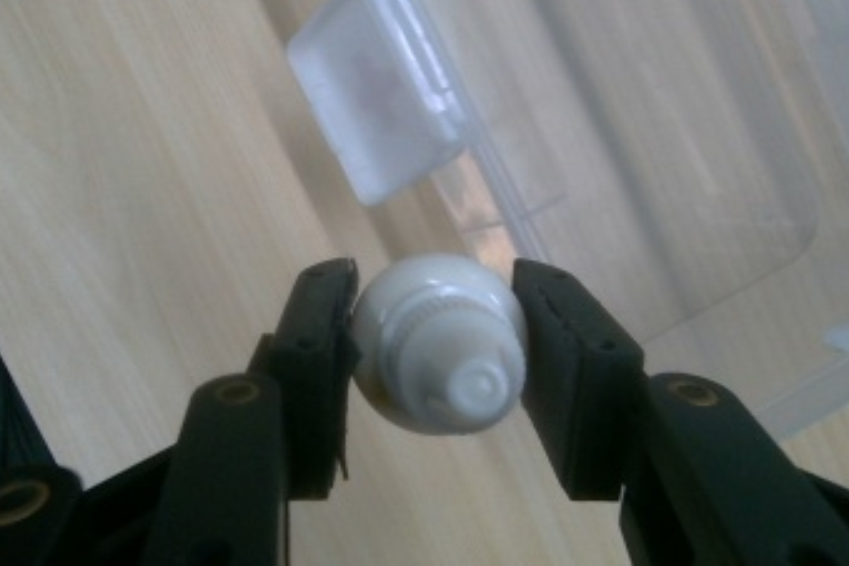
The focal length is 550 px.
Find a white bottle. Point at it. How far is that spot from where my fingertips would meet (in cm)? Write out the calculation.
Where the fingertips would meet: pixel (422, 297), depth ≈ 11.2 cm
White bottle: pixel (437, 321), depth ≈ 8.1 cm
Ahead = object depth - fingertip depth = 8.1 - 11.2 = -3.1 cm
Right of the fingertips ≈ 0.0 cm
Down from the fingertips ≈ 0.2 cm
Distance = √(ahead² + right² + down²) = √((-3.1)² + 0.0² + 0.2²) = 3.1 cm
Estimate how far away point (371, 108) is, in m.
0.195
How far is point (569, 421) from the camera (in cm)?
7.8
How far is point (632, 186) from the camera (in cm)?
27.1
